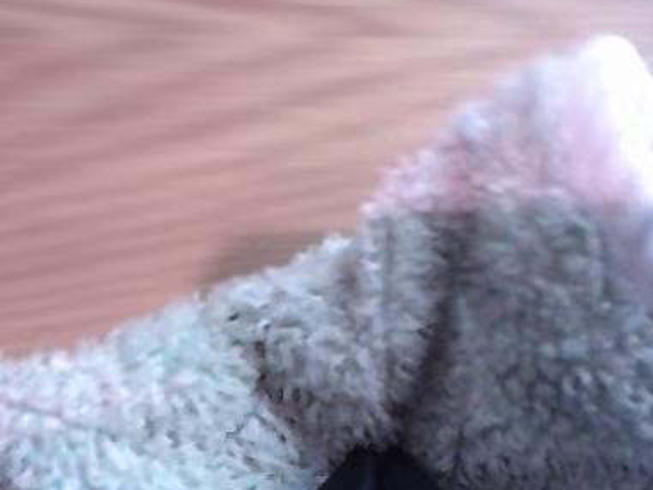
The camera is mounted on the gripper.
- far object pixel x=566, y=460 vs pixel x=53, y=119: pixel x=53, y=119
- true distance the folded tea towel at x=496, y=393 to pixel x=629, y=334: 2.3 cm
- the folded tea towel at x=496, y=393 depth: 12.0 cm
- depth to pixel x=492, y=415: 11.9 cm
